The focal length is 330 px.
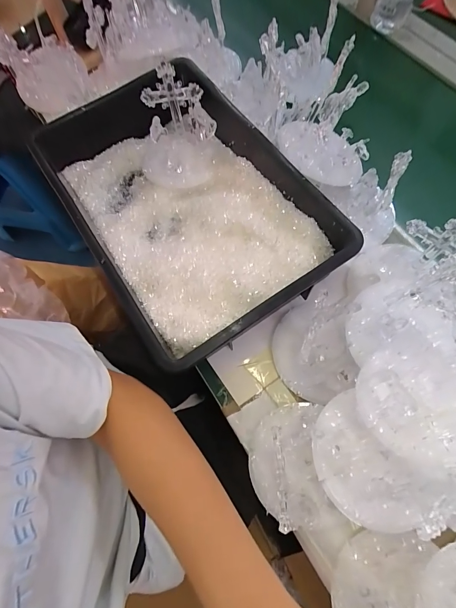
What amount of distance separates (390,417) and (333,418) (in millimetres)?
71

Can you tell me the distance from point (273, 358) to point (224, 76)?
502 mm

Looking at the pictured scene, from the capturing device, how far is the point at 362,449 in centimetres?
32.4

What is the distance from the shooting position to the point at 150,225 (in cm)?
48.9

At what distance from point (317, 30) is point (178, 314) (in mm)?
504

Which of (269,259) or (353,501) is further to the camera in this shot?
(269,259)

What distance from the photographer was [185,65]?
497mm

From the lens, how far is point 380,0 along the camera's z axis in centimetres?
58.1

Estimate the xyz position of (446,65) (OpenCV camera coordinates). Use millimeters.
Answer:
(396, -431, 590)

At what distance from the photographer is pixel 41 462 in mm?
252

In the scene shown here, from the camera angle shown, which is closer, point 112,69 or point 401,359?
point 401,359

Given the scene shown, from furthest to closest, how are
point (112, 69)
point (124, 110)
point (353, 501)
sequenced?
point (112, 69) → point (124, 110) → point (353, 501)

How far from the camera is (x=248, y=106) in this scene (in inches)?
22.52

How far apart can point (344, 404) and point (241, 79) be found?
54.6cm

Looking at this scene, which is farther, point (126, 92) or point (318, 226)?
point (126, 92)

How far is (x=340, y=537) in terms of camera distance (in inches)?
13.96

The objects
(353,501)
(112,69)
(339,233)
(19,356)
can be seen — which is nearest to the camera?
(19,356)

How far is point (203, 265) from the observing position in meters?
0.41

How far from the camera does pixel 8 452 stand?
22.5 cm

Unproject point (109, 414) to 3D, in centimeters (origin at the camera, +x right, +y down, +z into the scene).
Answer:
(-11.1, 10.3, 30.5)

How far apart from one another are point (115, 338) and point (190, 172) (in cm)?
31.4

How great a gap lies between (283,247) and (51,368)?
29.8 cm

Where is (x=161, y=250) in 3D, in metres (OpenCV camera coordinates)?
(-0.093, -0.075, 0.456)
